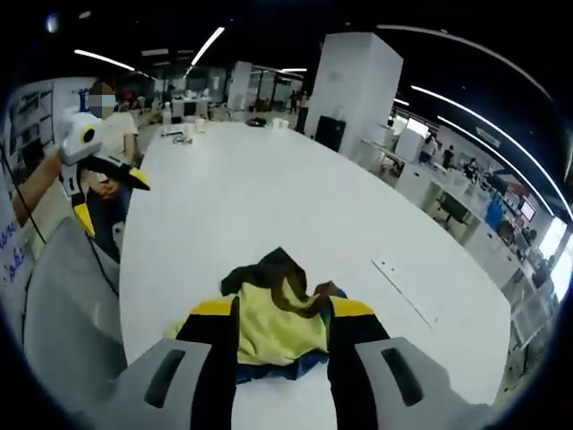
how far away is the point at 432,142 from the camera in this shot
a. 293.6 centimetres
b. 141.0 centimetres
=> a.
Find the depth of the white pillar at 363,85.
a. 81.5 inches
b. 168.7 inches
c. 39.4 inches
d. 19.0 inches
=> a.
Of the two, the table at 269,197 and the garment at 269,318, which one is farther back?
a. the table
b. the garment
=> a.
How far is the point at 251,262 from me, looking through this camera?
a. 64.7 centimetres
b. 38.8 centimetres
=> b.
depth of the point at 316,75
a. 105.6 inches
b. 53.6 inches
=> a.
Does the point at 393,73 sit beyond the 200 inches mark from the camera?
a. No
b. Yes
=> a.
